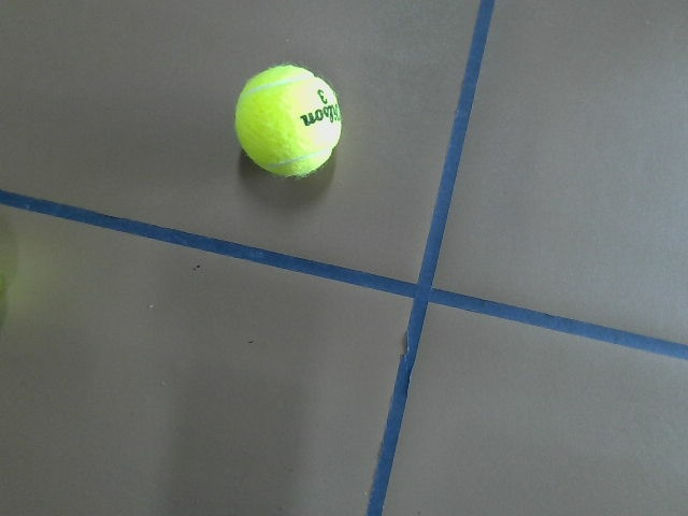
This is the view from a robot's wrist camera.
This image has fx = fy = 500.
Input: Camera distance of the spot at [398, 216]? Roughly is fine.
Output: 14 in
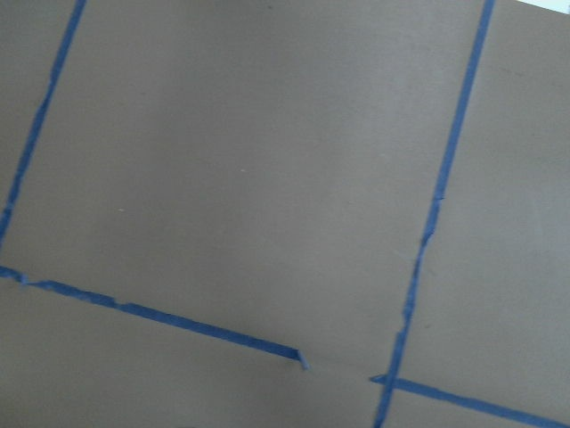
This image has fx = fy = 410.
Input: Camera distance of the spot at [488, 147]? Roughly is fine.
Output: 16 in
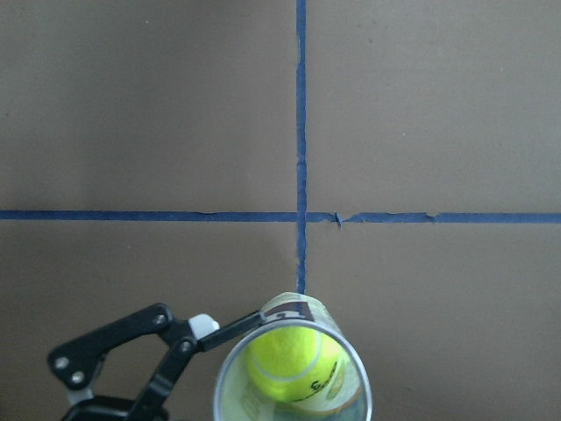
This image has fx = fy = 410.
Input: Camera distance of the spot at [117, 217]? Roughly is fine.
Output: 17 in
